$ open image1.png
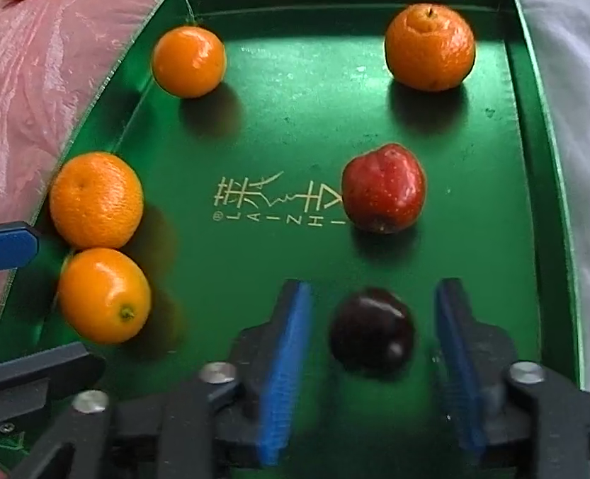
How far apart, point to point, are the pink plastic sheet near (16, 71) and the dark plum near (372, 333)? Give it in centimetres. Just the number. 33
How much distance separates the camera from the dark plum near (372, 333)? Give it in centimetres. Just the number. 13
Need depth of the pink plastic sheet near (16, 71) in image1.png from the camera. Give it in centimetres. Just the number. 28
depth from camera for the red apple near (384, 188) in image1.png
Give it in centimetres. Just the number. 15
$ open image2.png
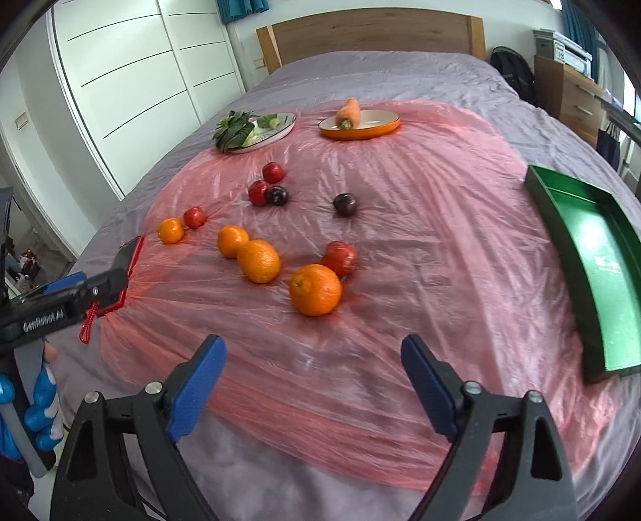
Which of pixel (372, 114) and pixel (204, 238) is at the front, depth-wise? pixel (204, 238)
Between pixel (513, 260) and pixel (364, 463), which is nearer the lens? pixel (364, 463)
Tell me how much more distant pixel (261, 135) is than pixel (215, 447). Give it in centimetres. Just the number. 42
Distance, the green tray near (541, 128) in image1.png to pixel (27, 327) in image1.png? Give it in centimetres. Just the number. 24
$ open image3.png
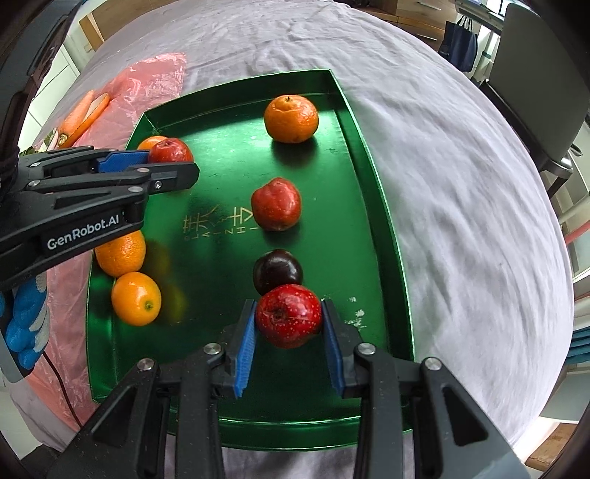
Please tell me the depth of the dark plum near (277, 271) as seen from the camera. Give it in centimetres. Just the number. 12
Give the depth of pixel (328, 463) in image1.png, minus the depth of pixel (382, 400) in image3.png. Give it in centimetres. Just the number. 8
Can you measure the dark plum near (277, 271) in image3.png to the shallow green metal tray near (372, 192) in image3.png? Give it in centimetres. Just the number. 8
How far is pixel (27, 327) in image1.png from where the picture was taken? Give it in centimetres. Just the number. 17
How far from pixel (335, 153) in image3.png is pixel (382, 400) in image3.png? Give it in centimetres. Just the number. 17
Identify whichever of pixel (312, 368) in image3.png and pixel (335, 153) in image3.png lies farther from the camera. pixel (335, 153) in image3.png
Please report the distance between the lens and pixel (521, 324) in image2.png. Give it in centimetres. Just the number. 14
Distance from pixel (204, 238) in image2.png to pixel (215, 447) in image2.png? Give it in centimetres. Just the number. 25
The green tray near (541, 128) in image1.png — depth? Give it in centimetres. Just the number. 15
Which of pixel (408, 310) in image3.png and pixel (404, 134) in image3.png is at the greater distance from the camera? pixel (404, 134) in image3.png
